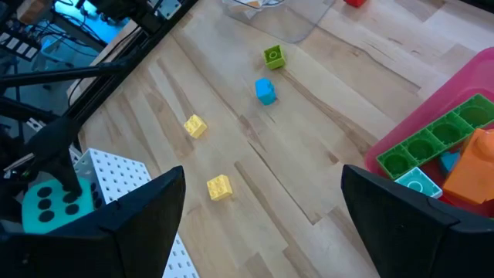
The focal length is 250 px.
### Which way should the camera turn, left or right, for the teal die at pixel (54, 208) to leave the frame before whatever is at the centre of the current view does?
Right

### In standard image coordinates, where y grows downward, which of the green block at pixel (273, 54) or the teal die at pixel (54, 208) has the smaller y value?
The green block

### Would it be wrong to deny that the teal die at pixel (54, 208) is to the right of the green block at pixel (273, 54), from the camera's perspective?
No

### In a y-up frame laid over the photo, is the y component of the offset vector from the green block at pixel (273, 54) toward the teal die at pixel (54, 208) positive or negative?
Negative

